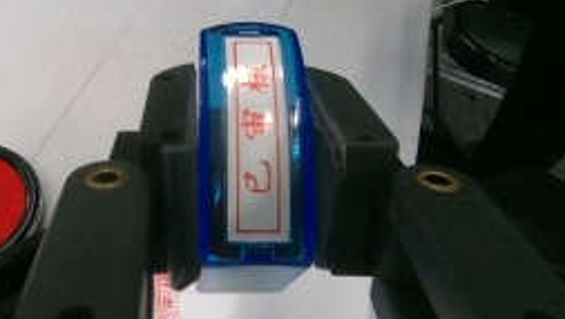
Could you figure out which of point (81, 3) and the blue stamp seen at (253, 155) is farther away? Answer in JSON.
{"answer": "point (81, 3)"}
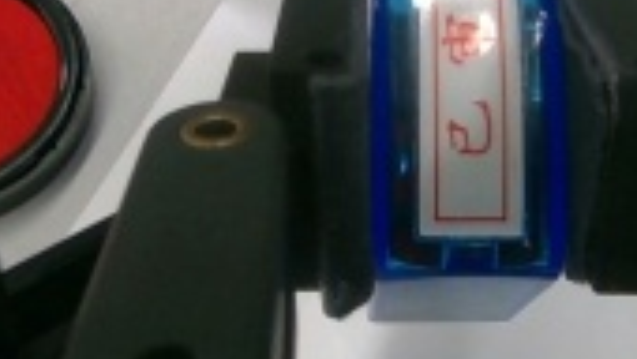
Could you figure out which of point (16, 140) and point (234, 192) is farther away? Answer in JSON.
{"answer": "point (16, 140)"}
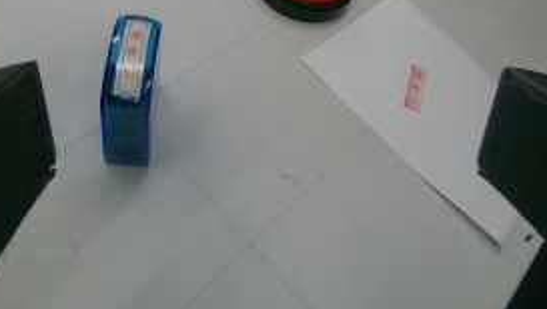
Could you figure out which of point (303, 143) and point (461, 125) is farther away? Answer in JSON.
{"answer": "point (461, 125)"}
